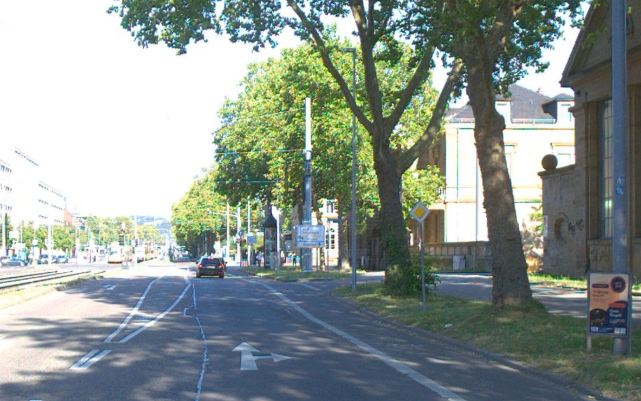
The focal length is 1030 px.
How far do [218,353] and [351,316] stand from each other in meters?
13.2

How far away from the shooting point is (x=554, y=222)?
4617 centimetres

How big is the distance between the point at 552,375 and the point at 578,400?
2.16m

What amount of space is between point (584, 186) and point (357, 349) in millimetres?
26194

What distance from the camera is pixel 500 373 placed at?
1496 cm

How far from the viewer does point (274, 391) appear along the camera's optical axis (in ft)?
39.2

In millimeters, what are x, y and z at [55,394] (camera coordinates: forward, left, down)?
(11179, 2935, 2044)

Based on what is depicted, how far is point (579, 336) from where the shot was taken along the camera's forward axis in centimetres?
1816

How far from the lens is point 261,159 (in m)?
67.4

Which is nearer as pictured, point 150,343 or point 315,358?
point 315,358

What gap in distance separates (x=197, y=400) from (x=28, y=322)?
1242cm

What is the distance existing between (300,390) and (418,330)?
11527 millimetres

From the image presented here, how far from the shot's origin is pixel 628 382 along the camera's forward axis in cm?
1265

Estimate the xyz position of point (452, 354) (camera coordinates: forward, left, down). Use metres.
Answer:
(17.99, -2.29, 2.56)

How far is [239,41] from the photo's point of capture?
29223 mm

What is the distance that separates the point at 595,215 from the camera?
42.2m

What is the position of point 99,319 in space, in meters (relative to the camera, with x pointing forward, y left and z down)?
(24.62, 5.37, 2.73)

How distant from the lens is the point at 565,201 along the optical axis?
4503 centimetres

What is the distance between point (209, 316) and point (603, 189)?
21.2 metres

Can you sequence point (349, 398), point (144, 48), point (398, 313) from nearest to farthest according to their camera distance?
point (349, 398), point (144, 48), point (398, 313)

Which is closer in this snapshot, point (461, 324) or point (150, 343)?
point (150, 343)

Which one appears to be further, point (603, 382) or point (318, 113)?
point (318, 113)

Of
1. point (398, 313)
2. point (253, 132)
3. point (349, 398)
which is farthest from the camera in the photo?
point (253, 132)
